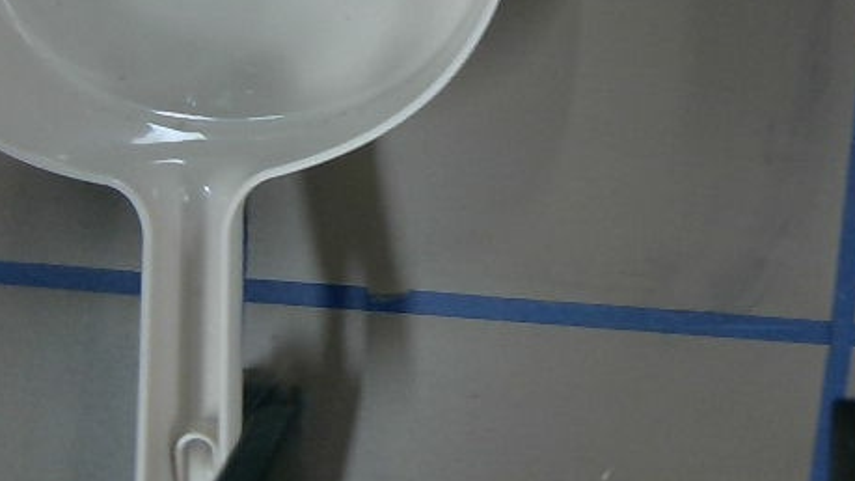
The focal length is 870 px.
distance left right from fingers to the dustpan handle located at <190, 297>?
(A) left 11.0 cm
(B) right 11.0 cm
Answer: (A) left 11.0 cm
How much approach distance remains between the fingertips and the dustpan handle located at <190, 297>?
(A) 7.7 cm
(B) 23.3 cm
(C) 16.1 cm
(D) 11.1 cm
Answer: (D) 11.1 cm
